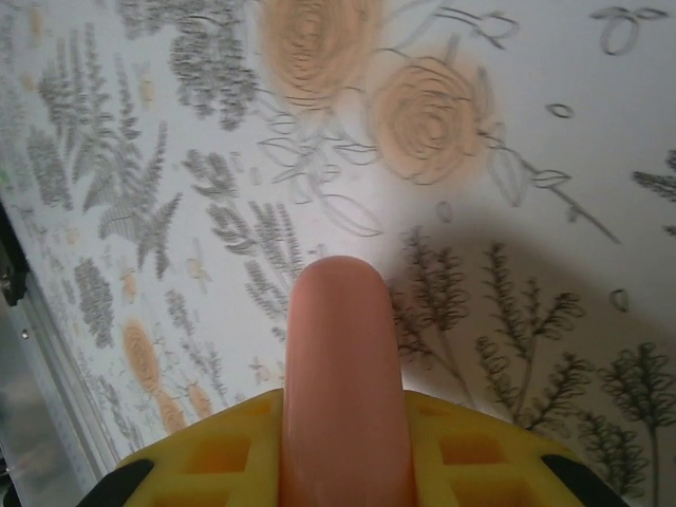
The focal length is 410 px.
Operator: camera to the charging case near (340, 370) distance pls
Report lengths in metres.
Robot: About 0.069 m.
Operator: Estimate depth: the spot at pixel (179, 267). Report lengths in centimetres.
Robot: About 17.6 cm.
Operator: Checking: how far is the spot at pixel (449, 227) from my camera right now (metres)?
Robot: About 0.093 m.
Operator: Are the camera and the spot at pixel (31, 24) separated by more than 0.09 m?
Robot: Yep.
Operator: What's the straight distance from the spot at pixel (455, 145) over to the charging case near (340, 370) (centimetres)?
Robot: About 5.3 cm.
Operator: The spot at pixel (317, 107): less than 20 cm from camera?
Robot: Yep.
